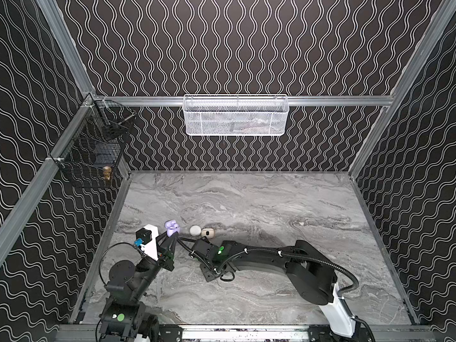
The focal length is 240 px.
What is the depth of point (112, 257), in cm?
94.5
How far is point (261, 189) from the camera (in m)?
1.164
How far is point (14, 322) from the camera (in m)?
0.614
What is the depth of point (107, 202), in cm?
109.2
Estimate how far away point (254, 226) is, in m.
1.031
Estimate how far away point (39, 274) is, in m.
0.699
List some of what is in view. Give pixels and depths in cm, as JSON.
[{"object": "aluminium base rail", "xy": [71, 339], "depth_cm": 77.7}]
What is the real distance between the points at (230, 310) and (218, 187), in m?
0.564
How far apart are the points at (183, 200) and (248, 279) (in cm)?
46.7
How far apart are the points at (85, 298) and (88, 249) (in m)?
0.181
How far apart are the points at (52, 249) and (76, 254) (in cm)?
12.5
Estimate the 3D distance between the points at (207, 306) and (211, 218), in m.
0.370
